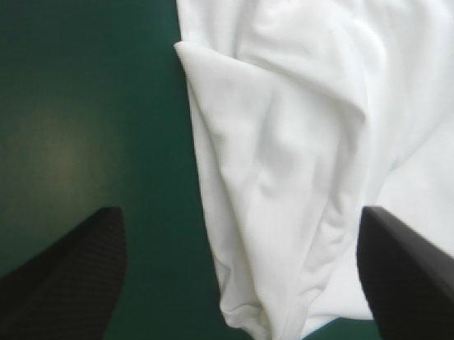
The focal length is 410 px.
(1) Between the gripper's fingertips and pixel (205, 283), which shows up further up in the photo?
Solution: The gripper's fingertips
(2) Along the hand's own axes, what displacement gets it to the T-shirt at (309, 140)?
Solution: Right by 0.042 m, down by 0.024 m, forward by 0.132 m
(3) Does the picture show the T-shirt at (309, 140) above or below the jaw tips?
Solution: Above
